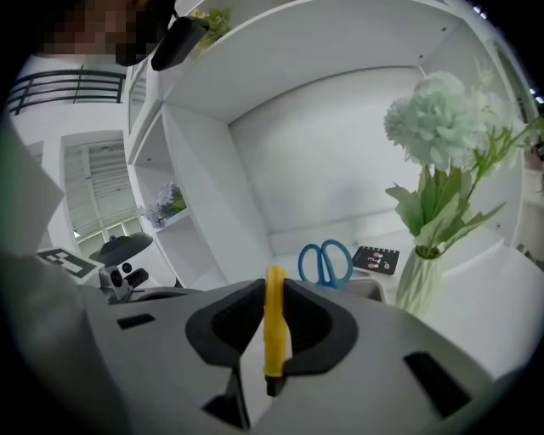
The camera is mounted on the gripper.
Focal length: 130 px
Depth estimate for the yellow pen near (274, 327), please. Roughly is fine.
93 millimetres

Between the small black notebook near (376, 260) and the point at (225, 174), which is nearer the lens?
the small black notebook near (376, 260)

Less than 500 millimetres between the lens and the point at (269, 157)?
yep

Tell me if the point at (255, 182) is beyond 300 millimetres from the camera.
yep

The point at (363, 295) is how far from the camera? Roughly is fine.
138 millimetres

